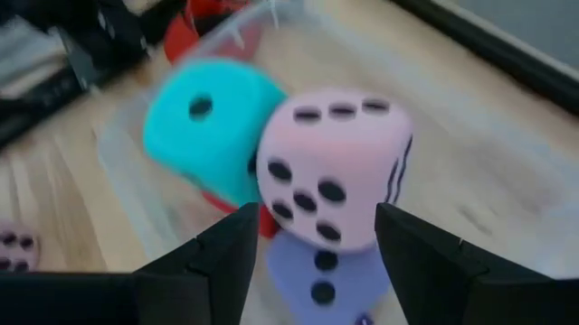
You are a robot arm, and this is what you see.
In pixel coordinates with the origin at the top-left and y increasing downward, which has the smaller y value: the tiny purple die located at (332, 284) or the pink die located at (336, 139)? -> the pink die
When handing tools across in bottom-to-top image order, which of the pink die located at (336, 139) or the tiny purple die located at (332, 284) passes over last? -> the pink die
